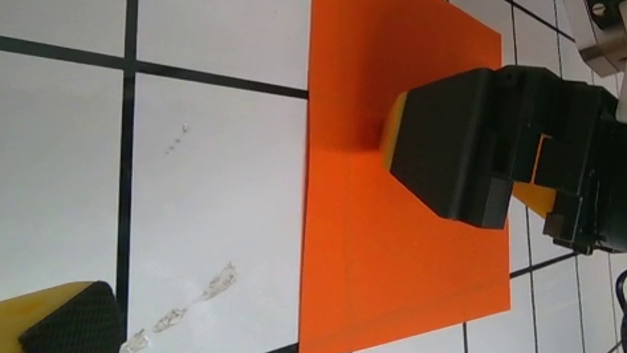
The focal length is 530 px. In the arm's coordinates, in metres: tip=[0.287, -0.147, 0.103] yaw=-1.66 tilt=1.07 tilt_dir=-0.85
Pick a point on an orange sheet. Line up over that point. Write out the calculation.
Orange sheet: pixel (390, 272)
Spot straight below the gripper: (114, 279)
Error right in the picture ≈ 0.134 m
Error up in the picture ≈ -0.003 m
Picture right, in the arm's axes = (cos(yaw), sin(yaw)) = (cos(-1.66), sin(-1.66)) = (-0.089, -0.996)
Picture up, in the arm's axes = (-sin(yaw), cos(yaw)) = (0.996, -0.089)
Move = error right × picture right + error up × picture up = 0.134 × (-0.089, -0.996) + (-0.003) × (0.996, -0.089) = (-0.015, -0.133) m
Target = tip + move = (0.287, -0.147) + (-0.015, -0.133) = (0.272, -0.280) m
Length of the move = √((-0.015)² + (-0.133)²) = 0.134 m
Lined up to begin with (within 0.02 m)? 0.134 ≥ 0.02, so no
